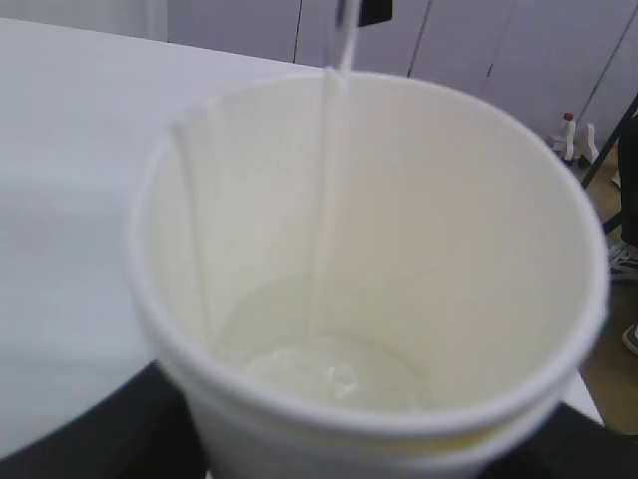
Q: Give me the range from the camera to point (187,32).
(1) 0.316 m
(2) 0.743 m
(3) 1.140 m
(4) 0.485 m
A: 3
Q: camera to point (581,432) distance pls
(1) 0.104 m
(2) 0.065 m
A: 2
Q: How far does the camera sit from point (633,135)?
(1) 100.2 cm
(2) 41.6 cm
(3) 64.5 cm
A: 1
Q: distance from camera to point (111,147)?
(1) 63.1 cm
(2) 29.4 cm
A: 2
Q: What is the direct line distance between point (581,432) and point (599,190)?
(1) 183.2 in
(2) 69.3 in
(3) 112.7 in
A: 2
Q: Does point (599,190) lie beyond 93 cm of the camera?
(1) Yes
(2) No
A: 1
